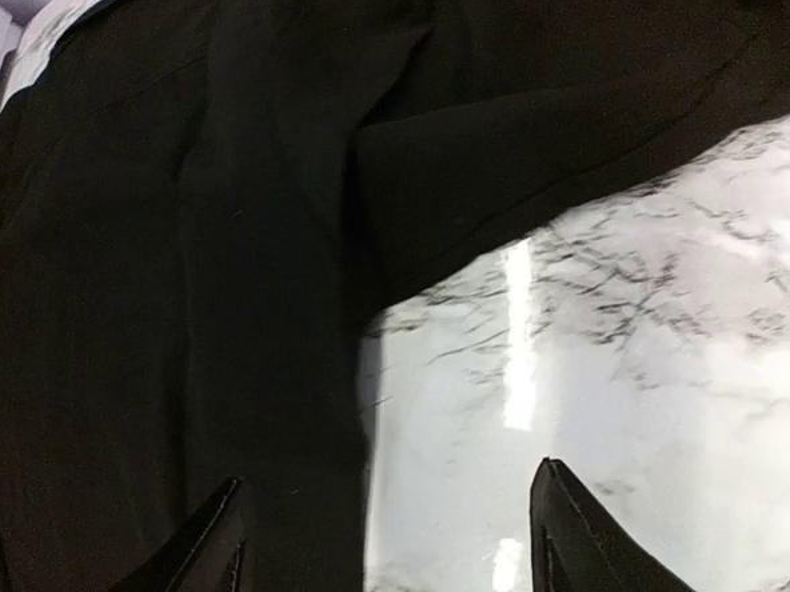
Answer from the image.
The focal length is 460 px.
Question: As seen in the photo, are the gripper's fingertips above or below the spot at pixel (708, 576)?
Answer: Above

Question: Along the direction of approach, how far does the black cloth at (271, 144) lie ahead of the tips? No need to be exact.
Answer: About 0.10 meters

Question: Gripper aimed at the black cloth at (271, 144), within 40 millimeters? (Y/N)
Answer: N

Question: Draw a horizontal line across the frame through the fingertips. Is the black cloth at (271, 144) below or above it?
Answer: Above

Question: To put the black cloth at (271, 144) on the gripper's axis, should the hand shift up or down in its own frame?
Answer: Up

